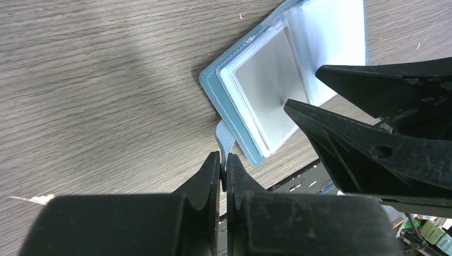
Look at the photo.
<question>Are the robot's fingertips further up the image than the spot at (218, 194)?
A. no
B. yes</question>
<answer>B. yes</answer>
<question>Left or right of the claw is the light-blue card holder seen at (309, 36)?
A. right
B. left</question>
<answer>A. right</answer>
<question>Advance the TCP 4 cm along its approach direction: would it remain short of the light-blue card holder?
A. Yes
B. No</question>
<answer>A. Yes</answer>
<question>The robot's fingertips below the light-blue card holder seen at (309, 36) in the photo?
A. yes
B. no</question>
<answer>A. yes</answer>
